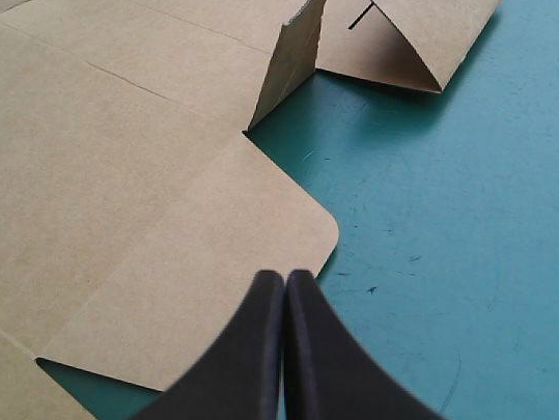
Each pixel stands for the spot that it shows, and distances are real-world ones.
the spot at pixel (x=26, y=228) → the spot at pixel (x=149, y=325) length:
11.2 cm.
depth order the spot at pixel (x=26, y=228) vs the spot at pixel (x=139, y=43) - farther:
The spot at pixel (x=139, y=43).
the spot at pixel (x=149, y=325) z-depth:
28.4 cm.
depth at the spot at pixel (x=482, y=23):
40.9 cm.
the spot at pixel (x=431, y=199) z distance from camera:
33.0 cm.
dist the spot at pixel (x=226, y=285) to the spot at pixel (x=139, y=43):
26.1 cm.
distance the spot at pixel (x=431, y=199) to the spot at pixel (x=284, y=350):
24.7 cm.
